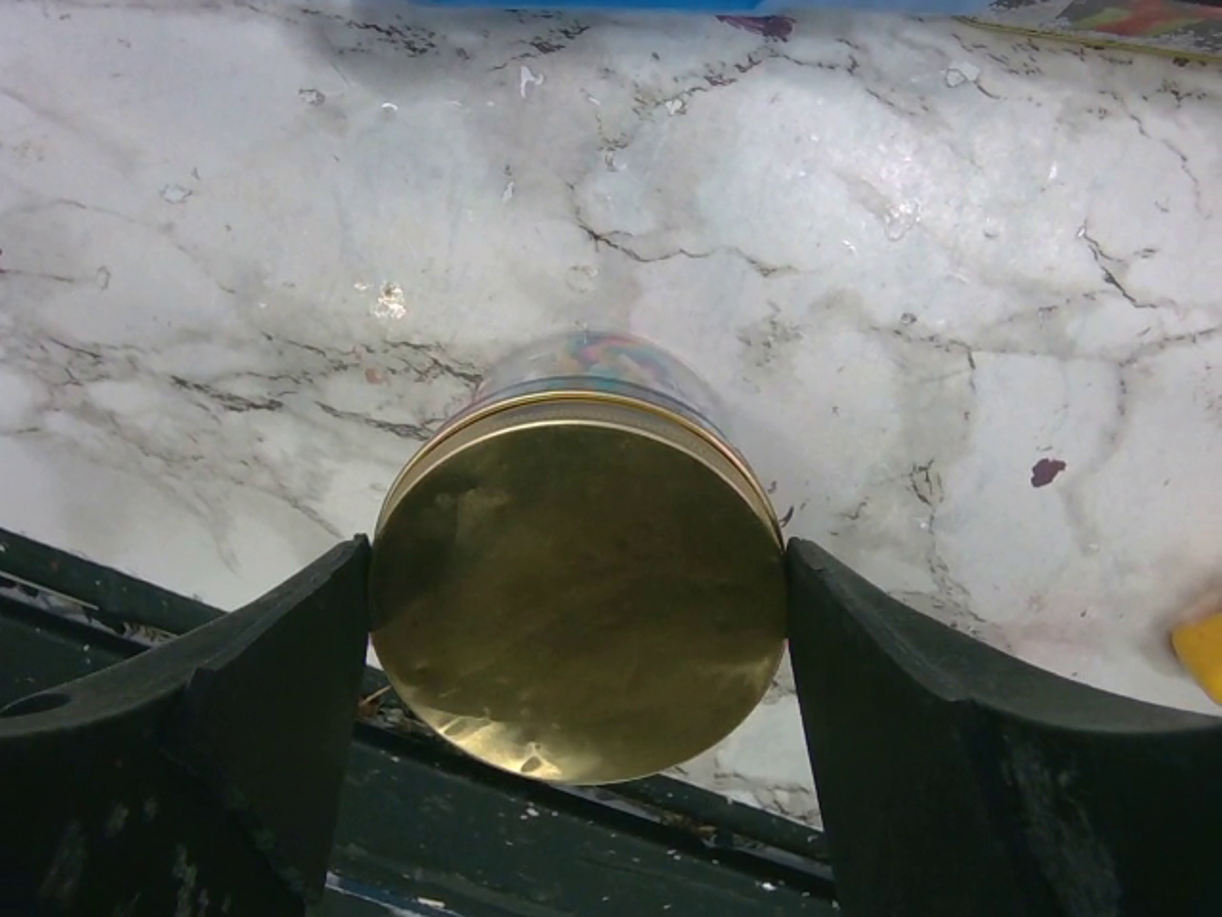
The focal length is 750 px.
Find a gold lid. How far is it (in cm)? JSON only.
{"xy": [579, 577], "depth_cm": 13.7}
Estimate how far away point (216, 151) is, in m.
0.183
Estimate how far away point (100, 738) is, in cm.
6.6
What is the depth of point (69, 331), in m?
0.199
